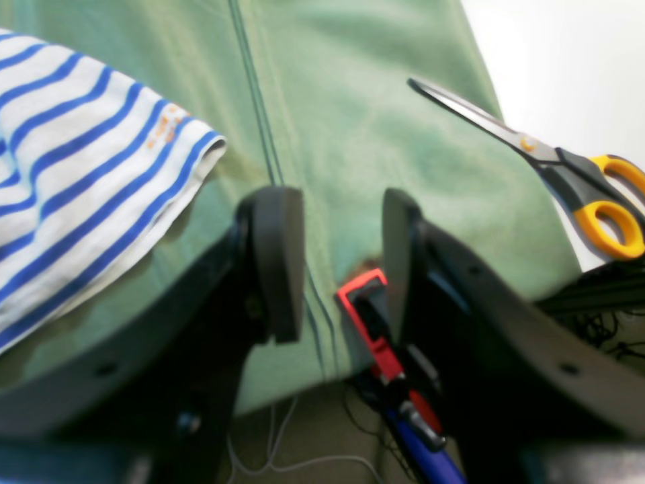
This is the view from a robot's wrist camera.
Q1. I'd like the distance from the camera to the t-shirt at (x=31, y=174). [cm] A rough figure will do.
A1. 20 centimetres

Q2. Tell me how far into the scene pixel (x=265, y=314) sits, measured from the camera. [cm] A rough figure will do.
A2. 9 centimetres

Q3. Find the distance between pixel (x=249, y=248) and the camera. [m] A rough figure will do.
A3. 0.09 metres

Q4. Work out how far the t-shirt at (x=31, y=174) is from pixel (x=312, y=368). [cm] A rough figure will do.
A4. 18 centimetres

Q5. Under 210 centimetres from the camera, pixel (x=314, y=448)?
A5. yes

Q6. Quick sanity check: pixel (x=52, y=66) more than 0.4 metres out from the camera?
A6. no

